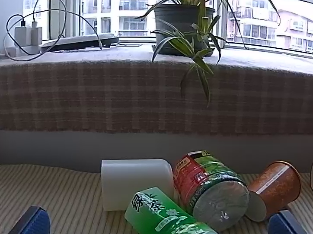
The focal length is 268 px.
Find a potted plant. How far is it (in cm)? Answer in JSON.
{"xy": [183, 20], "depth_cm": 52.2}
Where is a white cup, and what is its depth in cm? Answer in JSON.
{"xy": [135, 182], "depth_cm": 33.7}
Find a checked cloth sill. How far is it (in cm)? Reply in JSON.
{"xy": [172, 99], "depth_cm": 46.5}
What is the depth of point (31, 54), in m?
0.587
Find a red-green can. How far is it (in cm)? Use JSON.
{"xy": [209, 191], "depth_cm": 30.0}
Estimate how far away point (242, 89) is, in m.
0.458
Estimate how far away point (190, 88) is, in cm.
45.7
